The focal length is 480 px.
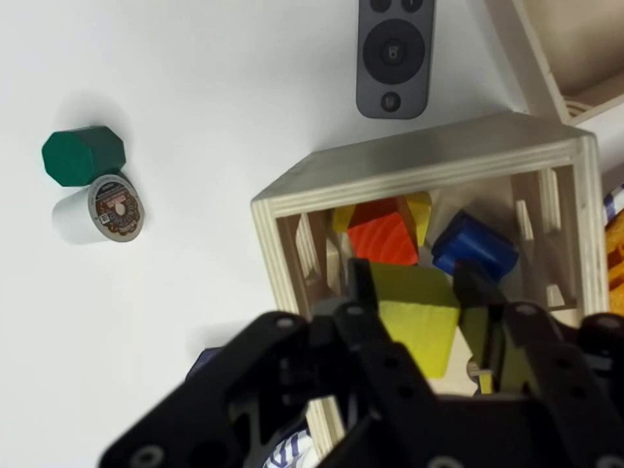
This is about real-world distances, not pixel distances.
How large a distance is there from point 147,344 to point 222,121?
0.206 metres

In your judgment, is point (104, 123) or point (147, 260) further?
point (147, 260)

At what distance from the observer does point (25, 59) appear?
355 millimetres

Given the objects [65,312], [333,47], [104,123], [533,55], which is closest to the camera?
[533,55]

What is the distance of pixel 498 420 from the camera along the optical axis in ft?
0.293

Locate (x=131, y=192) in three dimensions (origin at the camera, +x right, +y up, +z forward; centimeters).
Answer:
(-13.7, 3.2, 36.6)

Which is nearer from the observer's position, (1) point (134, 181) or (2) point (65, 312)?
(1) point (134, 181)

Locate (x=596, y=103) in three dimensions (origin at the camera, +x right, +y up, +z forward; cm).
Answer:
(15.2, 7.0, 25.2)

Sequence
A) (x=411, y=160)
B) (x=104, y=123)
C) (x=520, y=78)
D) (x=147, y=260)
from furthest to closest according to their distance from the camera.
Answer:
1. (x=147, y=260)
2. (x=104, y=123)
3. (x=520, y=78)
4. (x=411, y=160)

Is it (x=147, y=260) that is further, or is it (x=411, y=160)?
(x=147, y=260)

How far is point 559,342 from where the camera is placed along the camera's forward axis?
104 millimetres

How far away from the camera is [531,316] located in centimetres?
12.3

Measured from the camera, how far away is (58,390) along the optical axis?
45.1 centimetres

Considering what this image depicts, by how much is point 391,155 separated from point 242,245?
16.6 cm

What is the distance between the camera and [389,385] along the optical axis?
0.294 feet

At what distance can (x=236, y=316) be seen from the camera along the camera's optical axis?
391 mm

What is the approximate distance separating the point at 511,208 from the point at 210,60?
0.746ft

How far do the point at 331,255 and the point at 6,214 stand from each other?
27.9 centimetres

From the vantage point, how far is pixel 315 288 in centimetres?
25.9

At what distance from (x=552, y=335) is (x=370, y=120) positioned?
0.234 m

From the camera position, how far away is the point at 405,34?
0.975 feet

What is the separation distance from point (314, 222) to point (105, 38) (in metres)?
0.204

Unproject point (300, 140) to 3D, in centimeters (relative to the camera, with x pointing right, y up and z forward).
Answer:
(-0.8, 6.6, 33.7)
